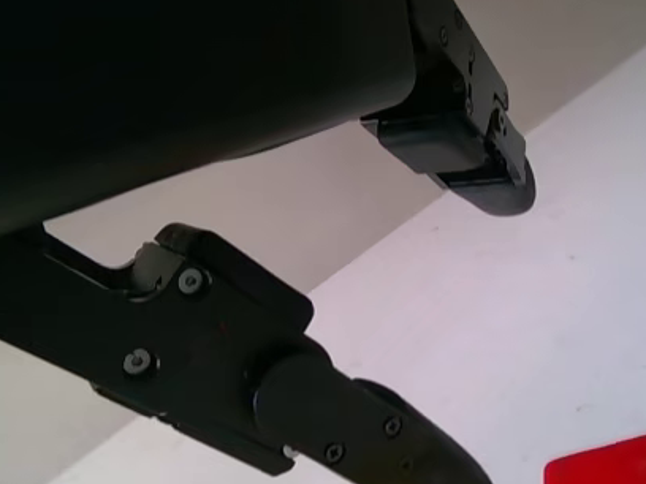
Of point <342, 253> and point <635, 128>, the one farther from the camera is point <342, 253>.
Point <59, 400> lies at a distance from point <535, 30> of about 24.6 inches.
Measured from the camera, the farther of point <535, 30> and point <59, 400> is point <535, 30>.
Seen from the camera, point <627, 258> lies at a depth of 13.3 inches.
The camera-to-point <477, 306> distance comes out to 15.6 inches.
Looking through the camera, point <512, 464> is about 10.2 inches away.
